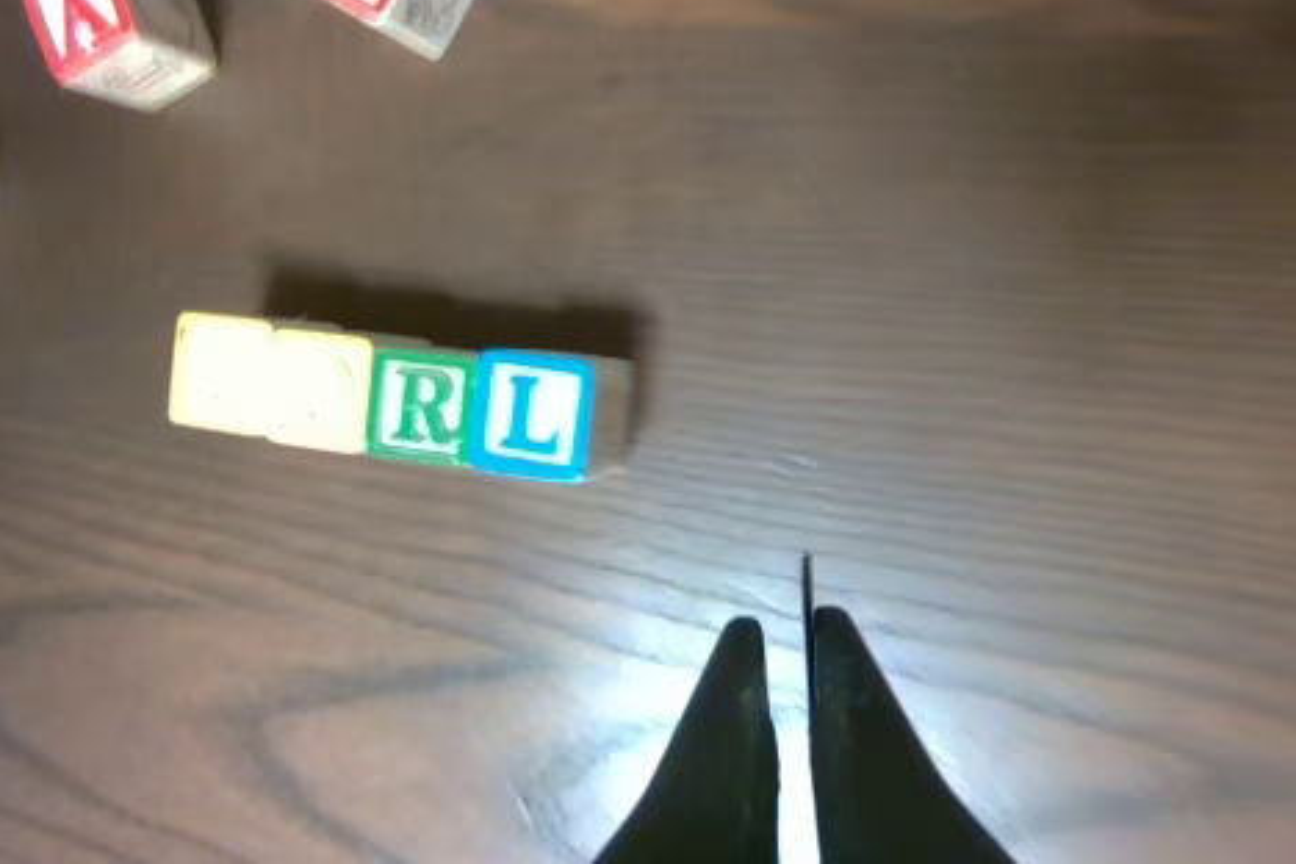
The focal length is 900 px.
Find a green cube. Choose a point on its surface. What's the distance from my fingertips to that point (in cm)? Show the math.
Where the fingertips would meet: at (761, 691), depth ≈ 9.5 cm
Green cube: at (419, 416), depth ≈ 22.7 cm
Ahead = object depth − fingertip depth = 22.7 − 9.5 = 13.2 cm
Right of the fingertips ≈ -8.7 cm
Down from the fingertips ≈ -2.1 cm
Straight-line distance = √(ahead² + right² + down²) = √(13.2² + (-8.7)² + (-2.1)²) = 15.9 cm
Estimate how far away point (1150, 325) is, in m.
0.222
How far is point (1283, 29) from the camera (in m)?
0.217
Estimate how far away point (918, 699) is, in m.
0.233
